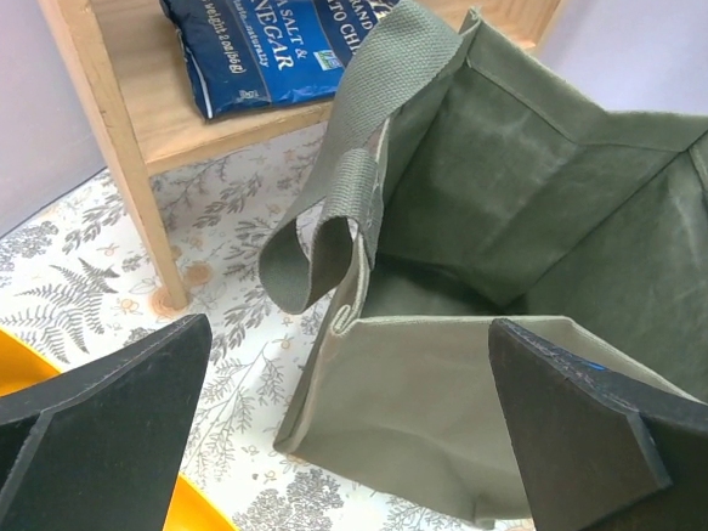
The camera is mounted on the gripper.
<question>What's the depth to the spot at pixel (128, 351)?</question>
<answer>The depth is 10.9 centimetres.</answer>
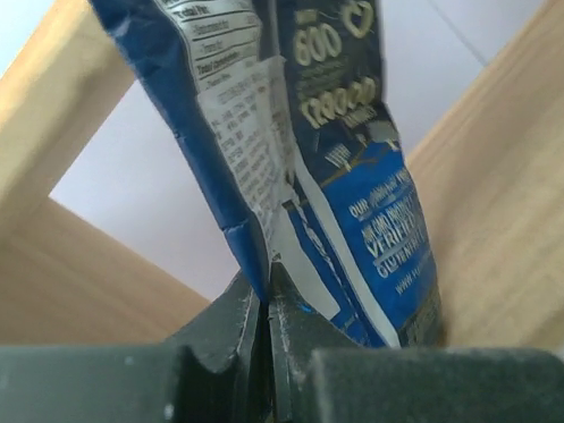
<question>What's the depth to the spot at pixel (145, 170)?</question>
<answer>The depth is 43.0 centimetres.</answer>
